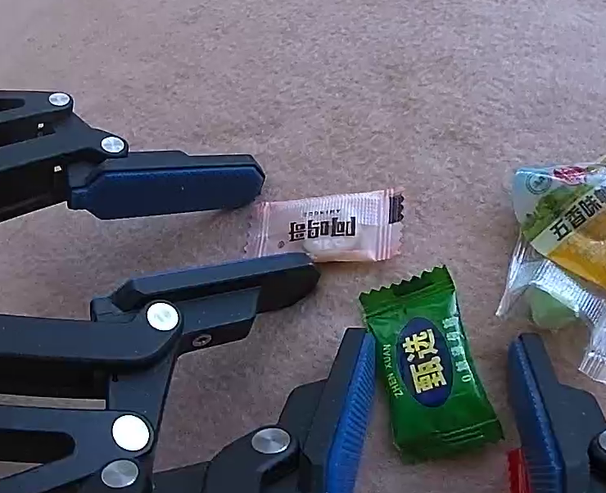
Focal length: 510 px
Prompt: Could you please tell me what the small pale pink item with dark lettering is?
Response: It appears to be a small wrapped candy.

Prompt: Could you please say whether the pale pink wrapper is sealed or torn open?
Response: The pale pink wrapper looks sealed.

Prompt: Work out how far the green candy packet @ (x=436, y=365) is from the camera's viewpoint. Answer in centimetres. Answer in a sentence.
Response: The green candy packet @ (x=436, y=365) has a depth from the camera of 11.7 cm.

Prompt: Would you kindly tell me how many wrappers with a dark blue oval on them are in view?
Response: There is one wrapper with a dark blue oval.

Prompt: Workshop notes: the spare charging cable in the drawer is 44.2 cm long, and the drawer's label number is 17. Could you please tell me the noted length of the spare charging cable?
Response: 44.2 cm

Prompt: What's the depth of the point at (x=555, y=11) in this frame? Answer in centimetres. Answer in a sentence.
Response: The camera sees the point at (x=555, y=11) at a depth of 16.2 cm.

